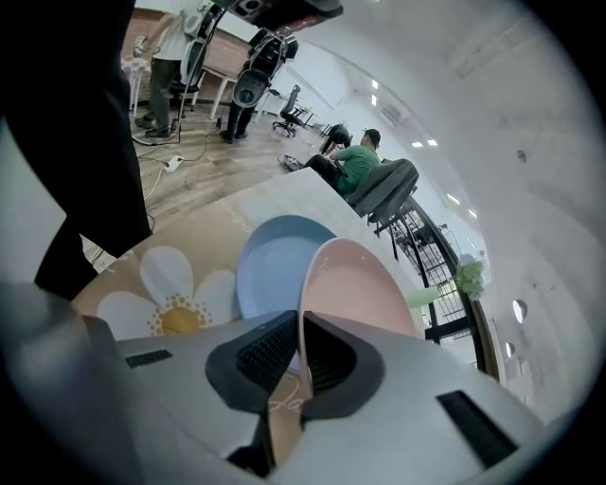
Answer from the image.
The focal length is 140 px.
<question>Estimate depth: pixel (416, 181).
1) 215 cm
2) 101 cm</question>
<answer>2</answer>
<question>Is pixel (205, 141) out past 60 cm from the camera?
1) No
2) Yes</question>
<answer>2</answer>
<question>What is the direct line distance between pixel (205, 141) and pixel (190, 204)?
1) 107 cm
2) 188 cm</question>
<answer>1</answer>
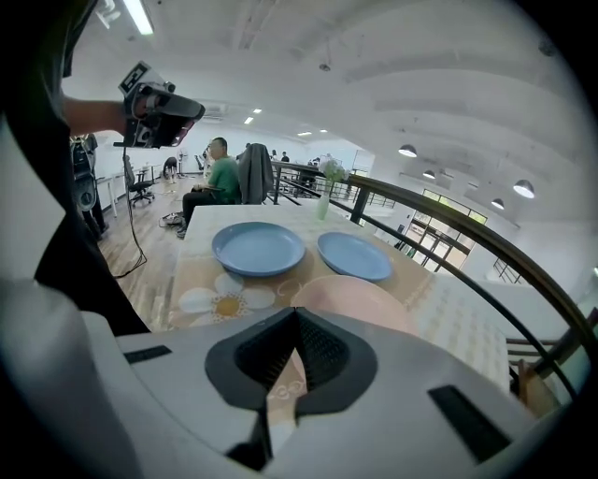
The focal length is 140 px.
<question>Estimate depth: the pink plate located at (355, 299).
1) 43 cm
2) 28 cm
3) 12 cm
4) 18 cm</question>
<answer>2</answer>
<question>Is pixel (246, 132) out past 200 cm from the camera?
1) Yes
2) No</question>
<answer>1</answer>
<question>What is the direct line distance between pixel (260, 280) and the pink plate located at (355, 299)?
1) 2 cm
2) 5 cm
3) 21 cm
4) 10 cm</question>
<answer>3</answer>
